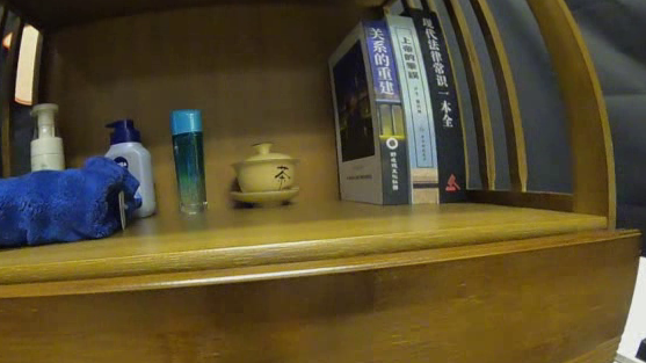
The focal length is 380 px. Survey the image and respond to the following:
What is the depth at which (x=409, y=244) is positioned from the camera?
0.576 ft

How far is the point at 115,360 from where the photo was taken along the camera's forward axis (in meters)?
0.125

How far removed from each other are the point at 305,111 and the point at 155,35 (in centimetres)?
27.0

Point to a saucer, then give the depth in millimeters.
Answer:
(265,200), 455 millimeters

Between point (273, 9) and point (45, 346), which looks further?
point (273, 9)

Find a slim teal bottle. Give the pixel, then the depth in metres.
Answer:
(188, 161), 0.444 metres

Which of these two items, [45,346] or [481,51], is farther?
[481,51]

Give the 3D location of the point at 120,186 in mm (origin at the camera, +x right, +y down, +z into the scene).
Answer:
(-166, -2, 285)

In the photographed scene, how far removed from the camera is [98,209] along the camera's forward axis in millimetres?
232

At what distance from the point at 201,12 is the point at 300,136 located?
0.284 metres

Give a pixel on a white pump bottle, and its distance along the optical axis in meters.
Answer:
[45,139], 0.391 meters

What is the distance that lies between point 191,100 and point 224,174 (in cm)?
13.6

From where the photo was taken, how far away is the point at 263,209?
43.1 cm

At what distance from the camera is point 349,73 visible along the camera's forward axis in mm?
478

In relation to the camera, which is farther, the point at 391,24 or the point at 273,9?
the point at 273,9

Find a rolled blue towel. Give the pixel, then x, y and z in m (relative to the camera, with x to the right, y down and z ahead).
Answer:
[23, 208], at (-0.204, 0.009, 0.204)

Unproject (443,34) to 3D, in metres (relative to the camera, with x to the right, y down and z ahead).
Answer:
(0.156, -0.218, 0.429)

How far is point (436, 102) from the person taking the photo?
41.6 centimetres

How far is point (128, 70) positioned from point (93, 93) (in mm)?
65

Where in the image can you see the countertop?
(313, 231)

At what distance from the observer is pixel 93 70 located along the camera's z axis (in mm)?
484

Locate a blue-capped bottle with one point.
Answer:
(133, 161)

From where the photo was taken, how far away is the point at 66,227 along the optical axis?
8.71 inches
